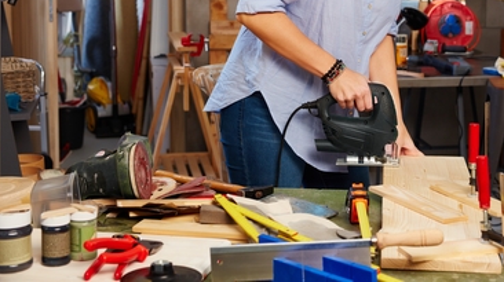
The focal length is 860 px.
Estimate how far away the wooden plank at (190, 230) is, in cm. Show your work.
Edges: (132, 226), (247, 236)
Physical span across the view: about 23.4 cm
Span in the image = sqrt((247 - 132)^2 + (236 - 226)^2) = 115 px
Depth = focal length * physical span / span in the image = 860 * 23.4 / 115 = 175.0 cm
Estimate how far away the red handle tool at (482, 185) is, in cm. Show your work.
Edges: (482, 155), (484, 210)
Physical span across the view: about 11.2 cm
Span in the image = sqrt((484 - 482)^2 + (210 - 155)^2) = 55 px
Depth = focal length * physical span / span in the image = 860 * 11.2 / 55 = 175.1 cm
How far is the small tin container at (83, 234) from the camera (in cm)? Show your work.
Edges: (83, 210), (83, 260)
Physical span across the view: about 9.2 cm
Span in the image = 260 - 210 = 50 px
Depth = focal length * physical span / span in the image = 860 * 9.2 / 50 = 158.2 cm
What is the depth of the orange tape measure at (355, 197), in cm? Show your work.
Edges: (357, 182), (357, 224)
Physical span across the view: about 9.1 cm
Span in the image = 224 - 182 = 42 px
Depth = focal length * physical span / span in the image = 860 * 9.1 / 42 = 186.3 cm
